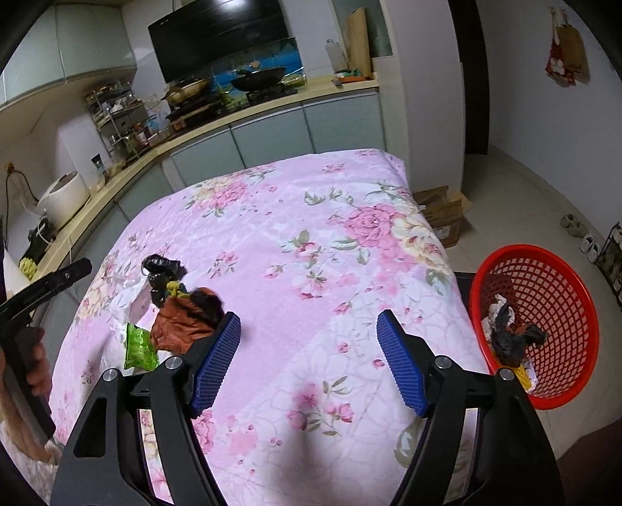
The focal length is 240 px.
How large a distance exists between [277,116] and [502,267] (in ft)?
3.562

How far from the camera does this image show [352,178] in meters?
0.379

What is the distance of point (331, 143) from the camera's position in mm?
1108

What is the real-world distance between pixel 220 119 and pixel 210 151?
0.176 m

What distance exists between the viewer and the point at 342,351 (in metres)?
0.183

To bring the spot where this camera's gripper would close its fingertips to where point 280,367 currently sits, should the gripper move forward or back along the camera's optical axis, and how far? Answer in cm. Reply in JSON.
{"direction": "forward", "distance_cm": 5.8}

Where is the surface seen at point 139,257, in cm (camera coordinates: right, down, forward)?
(-32.7, 0.4, 38.0)

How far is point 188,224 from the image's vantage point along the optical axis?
1.342 feet

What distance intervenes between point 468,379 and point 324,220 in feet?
0.888

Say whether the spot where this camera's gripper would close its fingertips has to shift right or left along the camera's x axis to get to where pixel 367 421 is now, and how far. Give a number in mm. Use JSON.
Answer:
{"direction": "right", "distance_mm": 41}

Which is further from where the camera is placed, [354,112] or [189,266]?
[354,112]

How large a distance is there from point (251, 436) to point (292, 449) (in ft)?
0.117

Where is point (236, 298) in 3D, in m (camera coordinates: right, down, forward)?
(-0.081, 0.048, 0.257)

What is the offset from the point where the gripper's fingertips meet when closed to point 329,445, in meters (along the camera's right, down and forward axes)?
(0.014, 0.099, 0.002)

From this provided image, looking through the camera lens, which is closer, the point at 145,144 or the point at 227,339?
the point at 227,339

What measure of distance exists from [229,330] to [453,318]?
6.80 inches

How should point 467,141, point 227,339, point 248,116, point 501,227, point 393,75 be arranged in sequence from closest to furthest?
point 227,339 < point 393,75 < point 248,116 < point 501,227 < point 467,141

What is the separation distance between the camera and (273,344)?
206 mm

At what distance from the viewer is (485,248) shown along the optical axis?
3.259ft

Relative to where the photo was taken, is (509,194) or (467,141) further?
(467,141)

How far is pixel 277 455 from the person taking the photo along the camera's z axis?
0.131 meters

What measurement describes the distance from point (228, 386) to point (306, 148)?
44.79 inches

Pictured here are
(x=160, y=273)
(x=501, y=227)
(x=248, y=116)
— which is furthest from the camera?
(x=501, y=227)

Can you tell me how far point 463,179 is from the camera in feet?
4.789

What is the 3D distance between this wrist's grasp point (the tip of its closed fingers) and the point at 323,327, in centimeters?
8.2

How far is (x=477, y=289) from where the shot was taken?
200 millimetres

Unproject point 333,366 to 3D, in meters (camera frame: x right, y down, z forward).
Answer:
(0.020, 0.087, 0.176)
